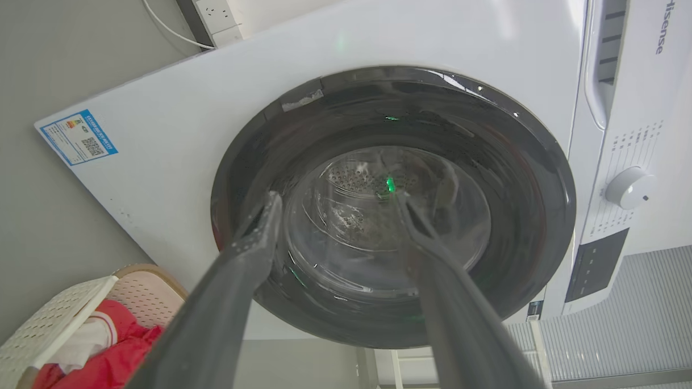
The point at (304,147) or the point at (362,104), farther from camera? Tell me briefly.
I think the point at (304,147).

Could you tell me how far apart the point at (540,149) and the point at (408,119) really are? Tell me briefly.
Estimated: 14.1 centimetres.

the depth at the point at (408,119)? Tell me briefly.
Its depth is about 29.9 centimetres.

what depth is the point at (263,181) at
Tell me briefly.
I'd estimate 36.8 centimetres.

Depth estimate for the point at (176,237), please. Tell me briefly.
Looks like 50.0 centimetres.

